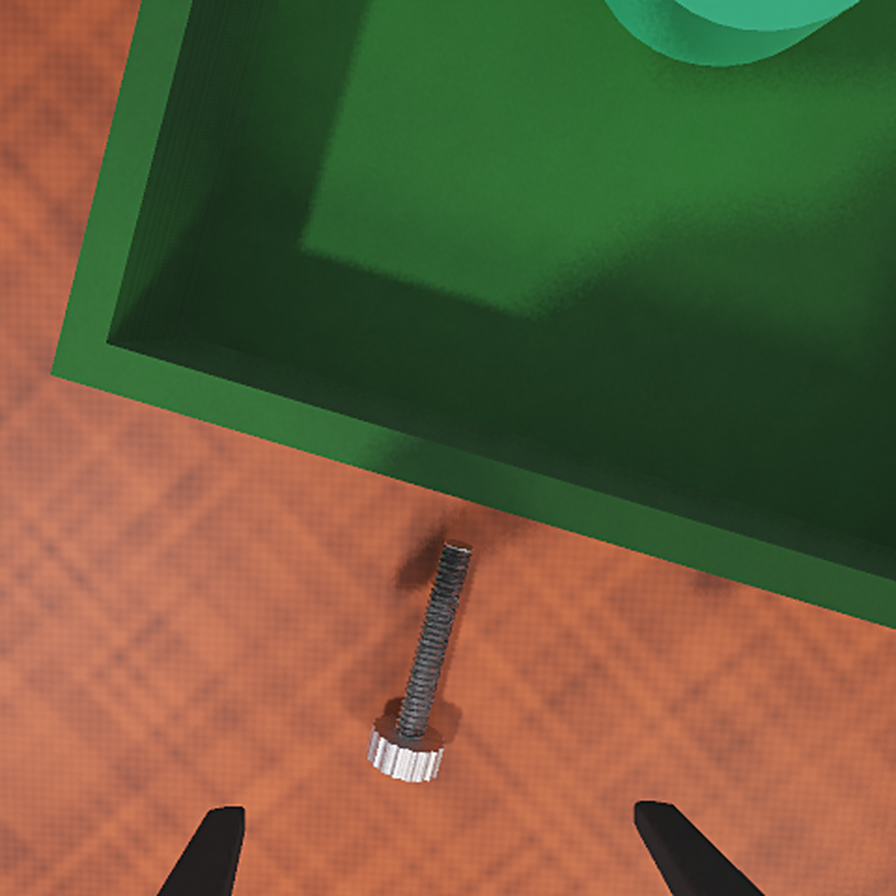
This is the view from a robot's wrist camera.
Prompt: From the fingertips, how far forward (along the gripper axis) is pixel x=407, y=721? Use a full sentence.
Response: Only counting the approach direction, pixel x=407, y=721 is forward of the fingertip plane by 47 millimeters.

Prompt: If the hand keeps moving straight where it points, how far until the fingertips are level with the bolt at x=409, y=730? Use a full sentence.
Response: The axial distance from the jaws to the bolt at x=409, y=730 is 47 millimeters.

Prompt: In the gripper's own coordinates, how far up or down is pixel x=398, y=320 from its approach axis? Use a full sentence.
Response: In the eye-in-hand camera, the up/down gap between the gripper's aim and pixel x=398, y=320 is 68 millimeters up.

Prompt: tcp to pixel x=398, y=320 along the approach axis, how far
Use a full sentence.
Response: Counting only the direction the gripper points, pixel x=398, y=320 is ahead of the jaw tips by 52 millimeters.

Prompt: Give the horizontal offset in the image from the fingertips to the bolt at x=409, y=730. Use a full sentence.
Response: The off-center distance of the bolt at x=409, y=730 from the gripper centerline is 1 millimeter to the left.

